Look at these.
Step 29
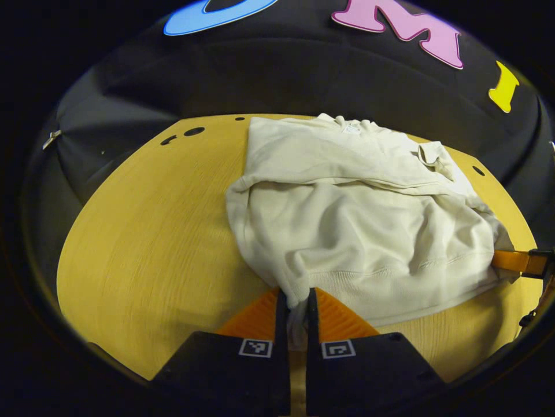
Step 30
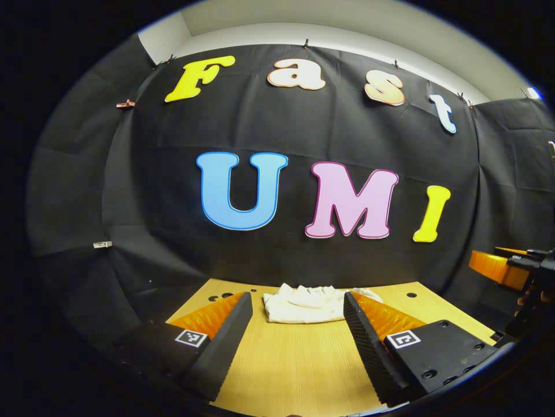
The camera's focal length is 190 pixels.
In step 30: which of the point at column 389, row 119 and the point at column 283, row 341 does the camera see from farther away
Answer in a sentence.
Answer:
Looking at the point at column 389, row 119 and the point at column 283, row 341, the one further back is the point at column 389, row 119.
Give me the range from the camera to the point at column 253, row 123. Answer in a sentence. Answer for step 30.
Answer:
Looking through the camera, the point at column 253, row 123 is about 598 millimetres away.
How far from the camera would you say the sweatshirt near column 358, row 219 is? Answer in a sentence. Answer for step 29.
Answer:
The camera depth at the sweatshirt near column 358, row 219 is 168 millimetres.
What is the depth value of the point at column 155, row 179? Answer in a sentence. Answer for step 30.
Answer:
The point at column 155, row 179 has a depth from the camera of 645 millimetres.
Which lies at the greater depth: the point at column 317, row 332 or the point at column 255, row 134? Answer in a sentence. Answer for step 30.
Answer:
Between the point at column 317, row 332 and the point at column 255, row 134, the one lying at greater depth is the point at column 255, row 134.
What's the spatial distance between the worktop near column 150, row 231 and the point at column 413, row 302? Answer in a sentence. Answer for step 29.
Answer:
The distance separating the worktop near column 150, row 231 and the point at column 413, row 302 is roughly 287 millimetres.
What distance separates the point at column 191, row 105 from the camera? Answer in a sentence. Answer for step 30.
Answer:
The camera sees the point at column 191, row 105 at a depth of 586 millimetres.
